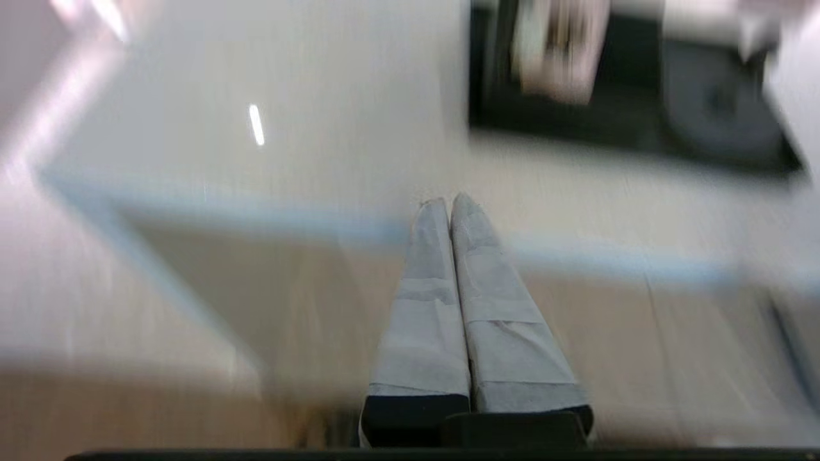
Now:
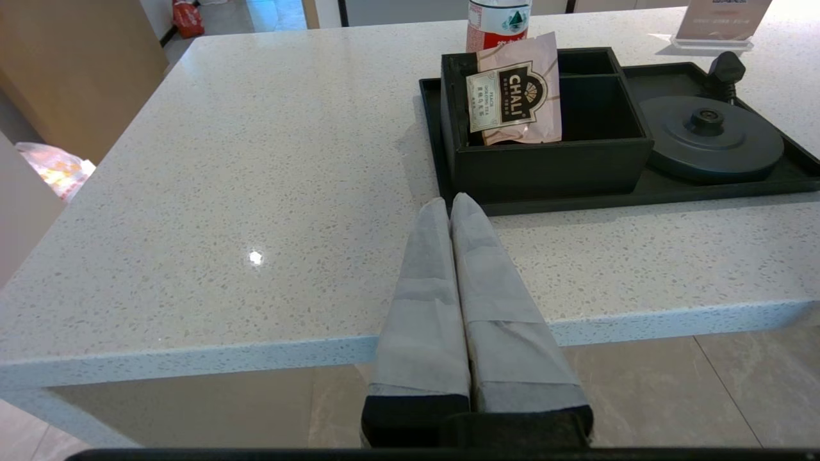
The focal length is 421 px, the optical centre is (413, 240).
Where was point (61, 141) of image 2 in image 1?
out of view
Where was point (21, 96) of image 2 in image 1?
out of view
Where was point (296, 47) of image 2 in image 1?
out of view
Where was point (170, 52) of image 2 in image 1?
out of view
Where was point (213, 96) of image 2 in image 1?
out of view
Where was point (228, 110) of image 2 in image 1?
out of view
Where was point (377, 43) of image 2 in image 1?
out of view
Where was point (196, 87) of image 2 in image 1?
out of view
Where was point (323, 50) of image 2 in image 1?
out of view
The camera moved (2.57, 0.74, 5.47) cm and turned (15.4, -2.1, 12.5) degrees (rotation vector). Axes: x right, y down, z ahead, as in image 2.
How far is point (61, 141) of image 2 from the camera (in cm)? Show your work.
Same point in image 1: out of view, so can't triangulate
Estimated depth ≈ 164.4 cm
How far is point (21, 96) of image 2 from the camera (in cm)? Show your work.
Same point in image 1: out of view, so can't triangulate
Estimated depth ≈ 149.4 cm
